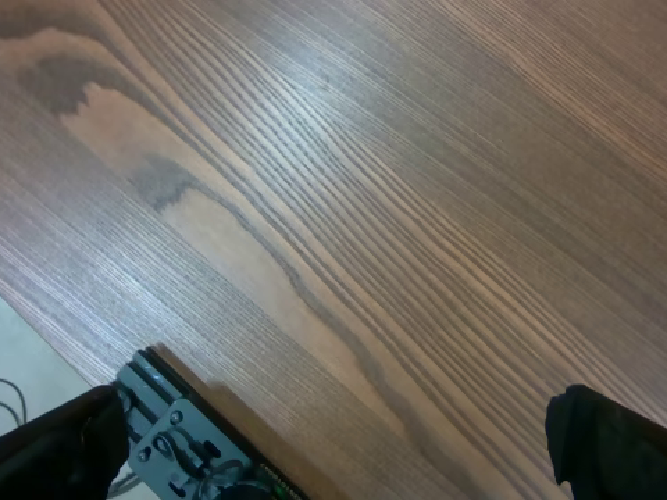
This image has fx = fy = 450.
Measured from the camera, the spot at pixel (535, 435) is 13 in away.
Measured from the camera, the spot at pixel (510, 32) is 14 in away.
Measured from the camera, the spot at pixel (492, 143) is 14 in away.
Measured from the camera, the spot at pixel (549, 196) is 13 in away.
